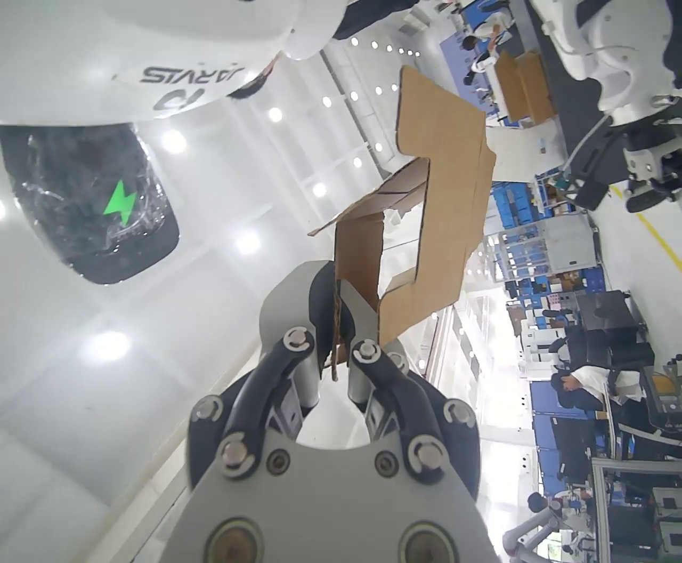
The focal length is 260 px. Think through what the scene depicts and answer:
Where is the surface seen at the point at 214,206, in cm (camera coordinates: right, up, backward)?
(-260.8, 173.1, -558.1)

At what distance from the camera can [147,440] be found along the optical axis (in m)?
4.697

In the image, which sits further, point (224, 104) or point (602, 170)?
point (224, 104)

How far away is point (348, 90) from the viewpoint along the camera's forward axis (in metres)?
7.272

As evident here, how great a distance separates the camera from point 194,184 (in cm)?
528.0

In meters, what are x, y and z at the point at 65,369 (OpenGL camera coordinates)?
(-4.512, -1.435, -3.981)

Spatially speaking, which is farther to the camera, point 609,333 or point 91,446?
point 91,446

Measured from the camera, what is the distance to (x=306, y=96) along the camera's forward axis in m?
6.806

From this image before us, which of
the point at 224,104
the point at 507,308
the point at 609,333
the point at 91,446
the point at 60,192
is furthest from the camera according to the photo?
the point at 507,308

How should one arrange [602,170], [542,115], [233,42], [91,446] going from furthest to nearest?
[91,446] > [542,115] > [602,170] > [233,42]

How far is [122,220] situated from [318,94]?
8595mm

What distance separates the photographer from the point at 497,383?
6676 millimetres

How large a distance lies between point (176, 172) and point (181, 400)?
15.317ft

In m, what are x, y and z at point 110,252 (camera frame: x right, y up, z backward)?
(-0.283, 0.041, -0.311)

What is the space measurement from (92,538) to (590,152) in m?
6.472

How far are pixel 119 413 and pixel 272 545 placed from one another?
6.356 m

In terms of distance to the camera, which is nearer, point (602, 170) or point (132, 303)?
point (602, 170)

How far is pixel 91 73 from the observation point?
0.103m

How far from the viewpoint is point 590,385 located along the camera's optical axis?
7.770 feet

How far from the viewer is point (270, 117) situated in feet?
20.399

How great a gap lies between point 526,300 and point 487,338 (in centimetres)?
190.9

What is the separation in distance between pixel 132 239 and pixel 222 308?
19.258 ft

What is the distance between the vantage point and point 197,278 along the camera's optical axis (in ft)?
17.782
